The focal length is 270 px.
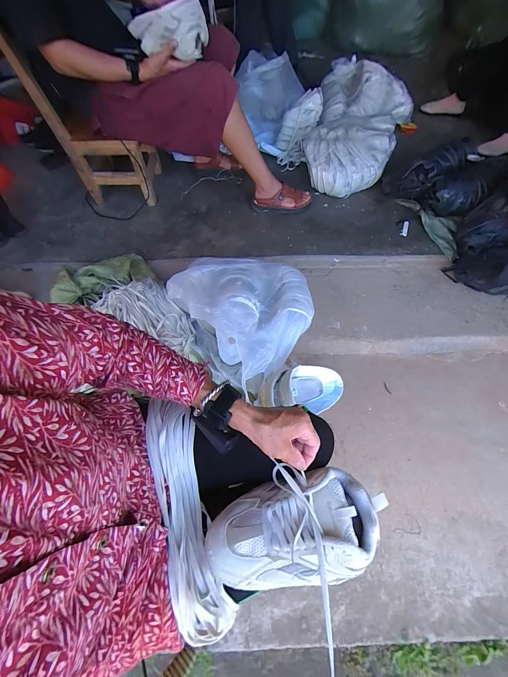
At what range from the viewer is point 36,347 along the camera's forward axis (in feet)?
0.73

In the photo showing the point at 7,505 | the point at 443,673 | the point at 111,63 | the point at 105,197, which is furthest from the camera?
the point at 105,197

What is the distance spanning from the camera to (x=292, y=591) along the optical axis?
2.195 ft

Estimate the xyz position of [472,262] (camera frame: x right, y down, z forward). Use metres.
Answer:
(0.827, -0.287, 1.008)

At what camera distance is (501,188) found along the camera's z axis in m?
1.08

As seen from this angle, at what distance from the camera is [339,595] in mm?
659

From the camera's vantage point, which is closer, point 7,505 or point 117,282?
point 7,505

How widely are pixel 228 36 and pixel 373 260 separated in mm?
1568

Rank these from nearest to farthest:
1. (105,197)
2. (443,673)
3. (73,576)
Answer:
(73,576)
(443,673)
(105,197)

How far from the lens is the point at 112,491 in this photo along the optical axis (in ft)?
0.95

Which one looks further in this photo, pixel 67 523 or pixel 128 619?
pixel 128 619

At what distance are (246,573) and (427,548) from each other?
0.65 metres

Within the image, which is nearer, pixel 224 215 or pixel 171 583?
pixel 171 583

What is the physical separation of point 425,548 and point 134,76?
179.1cm

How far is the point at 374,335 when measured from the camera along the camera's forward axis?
96.4cm

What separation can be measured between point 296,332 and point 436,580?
2.418 feet

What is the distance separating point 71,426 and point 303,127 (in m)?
2.36

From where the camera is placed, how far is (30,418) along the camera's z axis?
0.686 ft

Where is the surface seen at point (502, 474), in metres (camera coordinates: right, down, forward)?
(0.730, 0.401, 0.780)

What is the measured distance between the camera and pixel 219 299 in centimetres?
77.9

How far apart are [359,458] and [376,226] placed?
1071 mm

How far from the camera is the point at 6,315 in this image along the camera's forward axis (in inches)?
8.38

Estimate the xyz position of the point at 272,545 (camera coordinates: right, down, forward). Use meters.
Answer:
(0.023, 0.257, 0.331)
